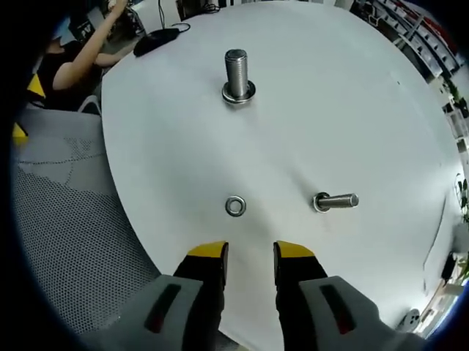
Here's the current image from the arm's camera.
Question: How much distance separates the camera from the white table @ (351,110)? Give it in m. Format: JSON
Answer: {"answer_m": 0.159}

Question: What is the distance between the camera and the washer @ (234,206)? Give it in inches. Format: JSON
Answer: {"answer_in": 5.6}

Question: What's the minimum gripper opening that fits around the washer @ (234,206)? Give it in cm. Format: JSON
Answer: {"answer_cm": 2.0}

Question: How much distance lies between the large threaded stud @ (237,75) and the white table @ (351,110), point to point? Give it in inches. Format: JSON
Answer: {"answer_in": 6.3}

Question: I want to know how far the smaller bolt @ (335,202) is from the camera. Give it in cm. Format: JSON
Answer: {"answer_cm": 10.1}

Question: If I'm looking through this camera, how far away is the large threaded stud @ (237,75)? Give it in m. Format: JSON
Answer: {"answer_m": 0.113}

